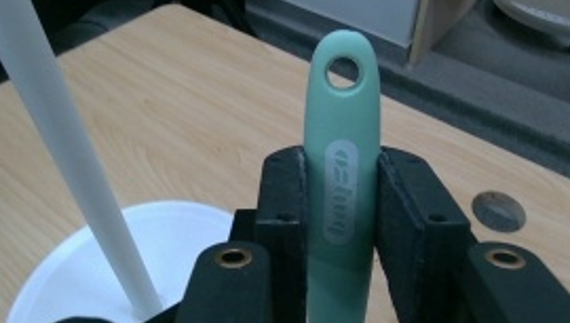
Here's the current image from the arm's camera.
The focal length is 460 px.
* **Euclidean the handle at pixel x=340, y=178–the pole at pixel x=45, y=102:** 15.1 centimeters.
* **distance camera to the handle at pixel x=340, y=178:** 9.9 centimeters.
* **point x=207, y=22 or the pole at pixel x=45, y=102 in front:** The pole at pixel x=45, y=102.
* **range point x=378, y=172 to point x=526, y=298:** 4.6 centimeters.
* **foreground pick, point x=378, y=172 vs point x=526, y=298:** Point x=526, y=298.
